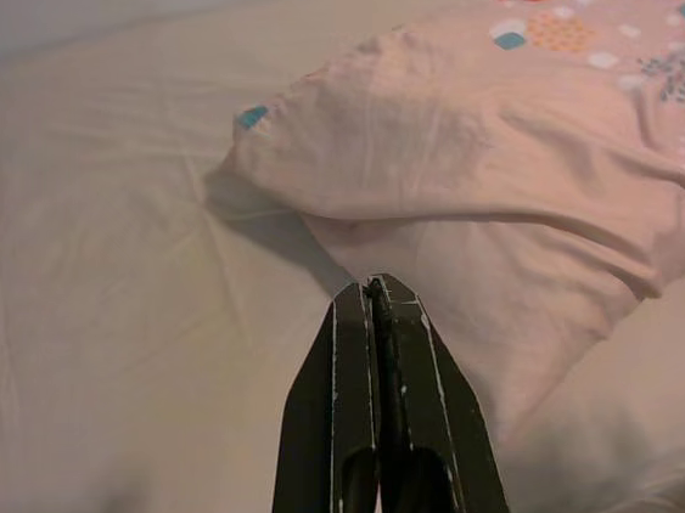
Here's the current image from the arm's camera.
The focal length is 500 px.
Pixel (x=392, y=198) closer than pixel (x=112, y=32)? (yes/no)
Answer: yes
Find the distance between pixel (x=611, y=209) and the camera. Use inches. A rough figure will do. Number only.
Answer: 14
Please compute the straight-line distance between pixel (x=134, y=168) and pixel (x=402, y=163). Use inches. A rough figure will do. Number only.
Answer: 15
Pixel (x=402, y=163) vs pixel (x=134, y=168): is the first one farther from the camera? (yes/no)
Answer: no
How far away from the viewer does pixel (x=106, y=265) sit? Use inches. A rough figure will do. Number only.
Answer: 21
In this picture, how far from the camera is pixel (x=664, y=173)? Use inches. A rough figure will do. Number only.
Answer: 14
